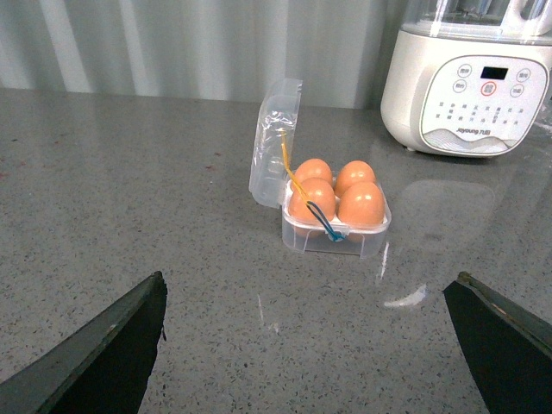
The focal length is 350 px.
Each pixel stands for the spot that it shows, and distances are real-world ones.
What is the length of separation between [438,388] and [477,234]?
0.670 feet

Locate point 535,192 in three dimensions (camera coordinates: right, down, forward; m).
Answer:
(0.341, -0.026, 0.448)

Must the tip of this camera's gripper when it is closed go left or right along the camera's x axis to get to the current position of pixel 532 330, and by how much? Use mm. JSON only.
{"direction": "right", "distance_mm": 47}

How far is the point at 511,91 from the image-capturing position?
0.45 m

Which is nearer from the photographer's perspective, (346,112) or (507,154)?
(507,154)

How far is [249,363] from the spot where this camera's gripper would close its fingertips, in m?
0.15

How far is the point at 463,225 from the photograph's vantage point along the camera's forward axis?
0.38 m

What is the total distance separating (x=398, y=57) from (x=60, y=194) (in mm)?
504

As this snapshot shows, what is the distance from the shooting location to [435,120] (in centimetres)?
48.0

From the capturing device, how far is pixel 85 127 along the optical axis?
0.58 m

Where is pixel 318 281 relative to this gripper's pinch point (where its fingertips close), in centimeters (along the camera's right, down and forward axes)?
(2.8, 3.7, 19.0)

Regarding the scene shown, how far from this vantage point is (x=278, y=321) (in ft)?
0.84

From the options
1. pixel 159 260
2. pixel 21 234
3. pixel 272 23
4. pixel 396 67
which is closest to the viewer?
pixel 159 260

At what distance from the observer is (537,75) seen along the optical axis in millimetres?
437

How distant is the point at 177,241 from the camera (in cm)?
32.9

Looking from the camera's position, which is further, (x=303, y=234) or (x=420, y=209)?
(x=420, y=209)

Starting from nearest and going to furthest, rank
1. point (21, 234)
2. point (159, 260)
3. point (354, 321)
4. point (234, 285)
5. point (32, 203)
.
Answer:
point (354, 321) → point (234, 285) → point (159, 260) → point (21, 234) → point (32, 203)

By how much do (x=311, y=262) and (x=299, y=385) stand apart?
11.8cm

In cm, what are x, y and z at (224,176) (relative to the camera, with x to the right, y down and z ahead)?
(-6.6, -4.6, 44.6)

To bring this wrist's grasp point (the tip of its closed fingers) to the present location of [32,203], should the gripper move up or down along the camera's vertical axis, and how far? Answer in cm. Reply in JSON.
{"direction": "up", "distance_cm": 3.0}

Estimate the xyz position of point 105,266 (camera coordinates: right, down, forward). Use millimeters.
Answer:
(-147, 47, 296)

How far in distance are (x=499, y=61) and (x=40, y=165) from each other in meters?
0.61

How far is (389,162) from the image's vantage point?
1.675 ft

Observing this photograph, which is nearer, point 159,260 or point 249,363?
point 249,363

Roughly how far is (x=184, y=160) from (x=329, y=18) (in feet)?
1.39

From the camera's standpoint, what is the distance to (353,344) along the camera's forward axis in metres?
0.24

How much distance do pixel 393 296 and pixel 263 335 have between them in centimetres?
11.4
